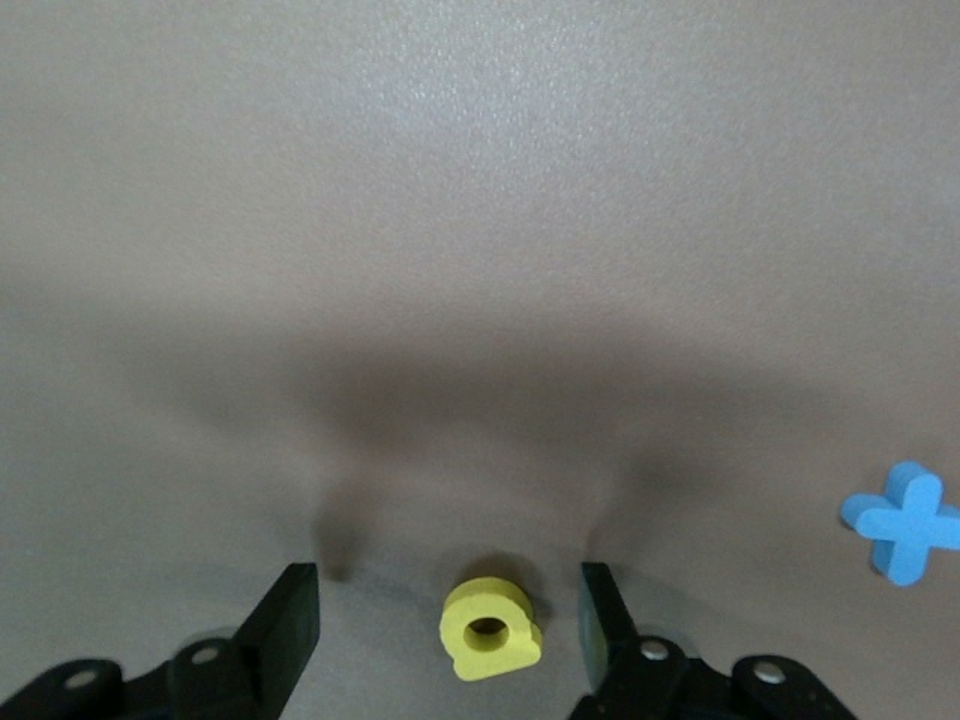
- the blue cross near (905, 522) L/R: right
